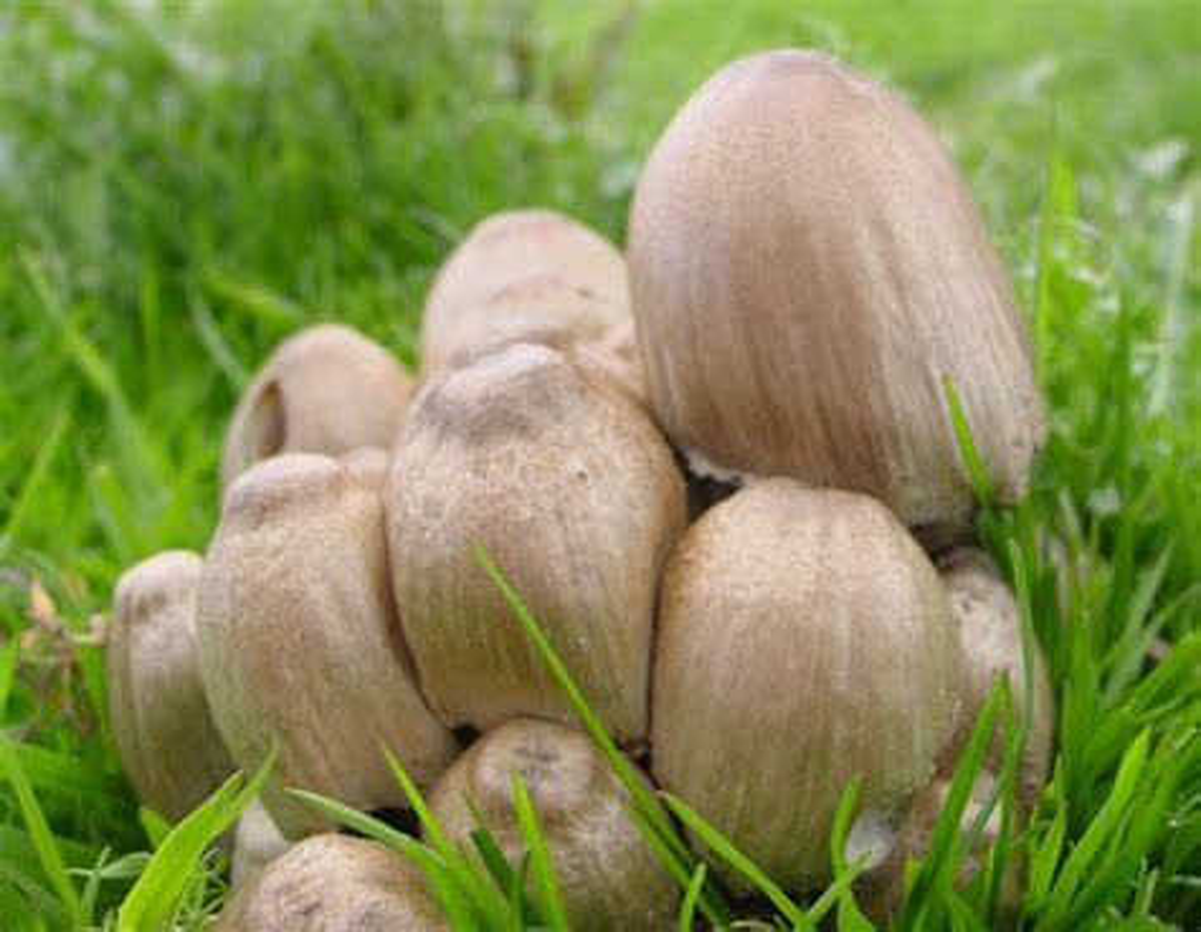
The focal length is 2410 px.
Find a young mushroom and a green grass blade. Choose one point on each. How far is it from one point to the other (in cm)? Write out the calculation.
Young mushroom: at (827, 295), depth ≈ 28.2 cm
Green grass blade: at (1103, 824), depth ≈ 26.2 cm
Difference in the image plane ≈ 6.5 cm
Depth difference = 28.2 − 26.2 = 2.0 cm
Straight-line distance = √(difference in the image plane² + depth difference²) = √(6.5² + 2.0²) = 6.8 cm
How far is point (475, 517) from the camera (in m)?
0.273
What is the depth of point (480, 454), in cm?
27.7
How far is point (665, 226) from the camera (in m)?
0.291
